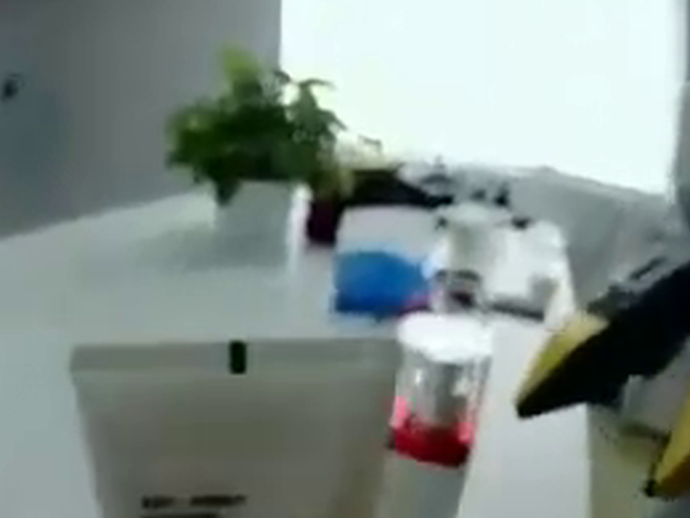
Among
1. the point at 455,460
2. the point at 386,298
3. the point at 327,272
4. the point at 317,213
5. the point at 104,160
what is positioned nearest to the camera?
the point at 455,460

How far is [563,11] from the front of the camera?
202.8 centimetres

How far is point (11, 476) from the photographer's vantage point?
1.081 feet

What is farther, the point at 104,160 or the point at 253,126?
the point at 104,160

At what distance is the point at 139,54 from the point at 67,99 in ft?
1.564

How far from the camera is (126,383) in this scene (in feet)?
0.236

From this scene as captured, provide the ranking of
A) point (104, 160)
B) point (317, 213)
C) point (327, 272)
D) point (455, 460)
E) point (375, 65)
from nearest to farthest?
point (455, 460) → point (327, 272) → point (317, 213) → point (375, 65) → point (104, 160)

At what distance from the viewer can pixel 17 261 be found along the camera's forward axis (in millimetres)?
907

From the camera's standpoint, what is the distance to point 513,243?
1347 millimetres

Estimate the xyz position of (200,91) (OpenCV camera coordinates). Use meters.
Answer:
(-0.619, -0.789, 2.466)

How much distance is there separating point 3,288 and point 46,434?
1.575 ft

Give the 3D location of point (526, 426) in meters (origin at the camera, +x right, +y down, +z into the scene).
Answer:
(0.173, 0.143, 0.488)

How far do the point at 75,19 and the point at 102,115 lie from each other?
56.2cm

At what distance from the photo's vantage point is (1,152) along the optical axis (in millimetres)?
2744

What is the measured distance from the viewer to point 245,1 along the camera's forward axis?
2331mm

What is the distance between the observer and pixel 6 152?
8.987 feet

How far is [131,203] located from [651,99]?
242.2 cm

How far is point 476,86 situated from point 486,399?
6.304 ft

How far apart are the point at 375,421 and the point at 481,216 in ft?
3.837

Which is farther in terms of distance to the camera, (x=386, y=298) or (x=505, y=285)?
(x=505, y=285)

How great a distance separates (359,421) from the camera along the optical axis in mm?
82

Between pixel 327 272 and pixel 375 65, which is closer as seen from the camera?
pixel 327 272

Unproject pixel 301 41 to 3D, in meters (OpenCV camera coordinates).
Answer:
(-0.145, -0.955, 2.335)
